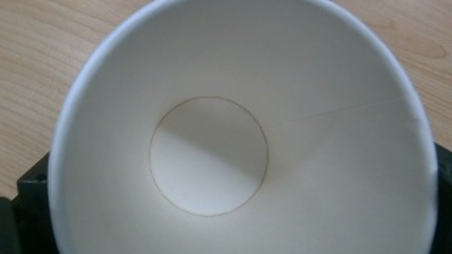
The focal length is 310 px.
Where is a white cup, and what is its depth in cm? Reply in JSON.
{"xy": [242, 170], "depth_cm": 13.6}
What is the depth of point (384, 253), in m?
0.071
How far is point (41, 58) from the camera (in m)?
0.178
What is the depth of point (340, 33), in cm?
7.0
